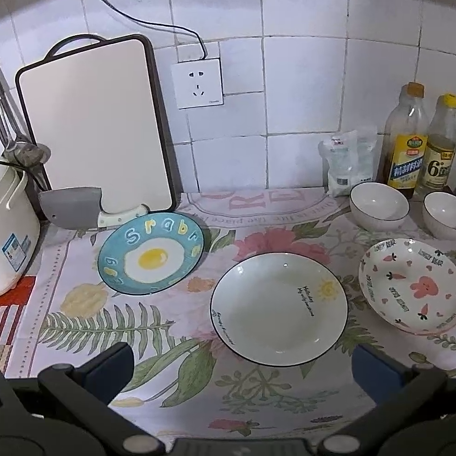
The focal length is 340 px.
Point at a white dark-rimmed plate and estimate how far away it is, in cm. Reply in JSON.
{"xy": [278, 308], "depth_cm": 50.4}
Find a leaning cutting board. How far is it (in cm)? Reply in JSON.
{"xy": [96, 124], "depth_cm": 56.5}
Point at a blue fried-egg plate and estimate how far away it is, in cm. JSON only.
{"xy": [151, 257], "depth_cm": 60.9}
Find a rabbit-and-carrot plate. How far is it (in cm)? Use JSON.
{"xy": [414, 284], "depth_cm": 52.5}
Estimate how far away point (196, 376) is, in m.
0.451
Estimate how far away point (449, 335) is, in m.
0.456
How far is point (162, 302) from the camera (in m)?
0.540
